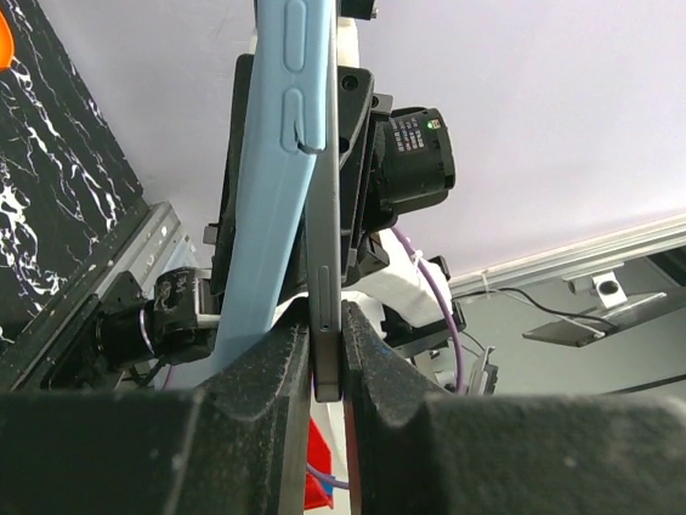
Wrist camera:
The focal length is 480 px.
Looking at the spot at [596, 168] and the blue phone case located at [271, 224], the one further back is the spot at [596, 168].
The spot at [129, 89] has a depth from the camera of 639 mm.
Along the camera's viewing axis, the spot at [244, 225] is 103 mm out.
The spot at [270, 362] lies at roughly 92 mm from the camera.
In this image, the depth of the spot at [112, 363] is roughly 491 mm.
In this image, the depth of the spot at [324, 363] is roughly 123 mm.
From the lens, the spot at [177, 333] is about 449 mm away.
